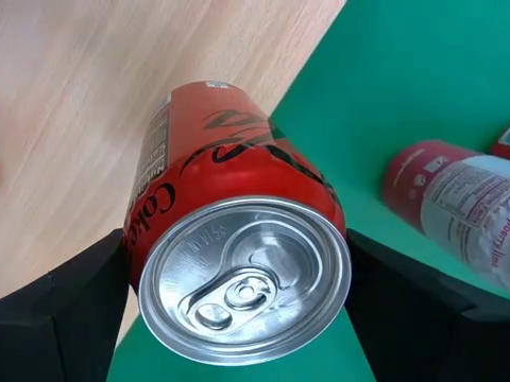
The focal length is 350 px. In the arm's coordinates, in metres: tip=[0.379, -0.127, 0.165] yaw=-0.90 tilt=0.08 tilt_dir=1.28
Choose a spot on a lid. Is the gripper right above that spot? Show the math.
Lid: at (245, 279)
Going straight down, the gripper lands at: (240, 249)
Offset right in the picture ≈ 0.001 m
Offset up in the picture ≈ 0.001 m
Picture right, in the arm's axes = (cos(yaw), sin(yaw)) = (cos(-0.90), sin(-0.90)) = (0.622, -0.783)
Picture up, in the arm's axes = (-sin(yaw), cos(yaw)) = (0.783, 0.622)
Move = offset right * picture right + offset up * picture up = 0.001 * (0.622, -0.783) + 0.001 * (0.783, 0.622) = (0.001, 0.000) m
Target = tip + move = (0.379, -0.127) + (0.001, 0.000) = (0.380, -0.127) m
Length of the move = sqrt(0.001^2 + 0.000^2) = 0.001 m
Lined up (within 0.02 m)? 0.001 < 0.02, so yes
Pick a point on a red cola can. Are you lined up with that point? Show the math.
Red cola can: at (236, 244)
Going straight down, the gripper lands at: (240, 249)
Offset right in the picture ≈ -0.002 m
Offset up in the picture ≈ 0.012 m
Picture right, in the arm's axes = (cos(yaw), sin(yaw)) = (cos(-0.90), sin(-0.90)) = (0.622, -0.783)
Picture up, in the arm's axes = (-sin(yaw), cos(yaw)) = (0.783, 0.622)
Move = offset right * picture right + offset up * picture up = -0.002 * (0.622, -0.783) + 0.012 * (0.783, 0.622) = (0.008, 0.009) m
Target = tip + move = (0.379, -0.127) + (0.008, 0.009) = (0.387, -0.118) m
Length of the move = sqrt(0.008^2 + 0.009^2) = 0.012 m
Lined up (within 0.02 m)? 0.012 < 0.02, so yes
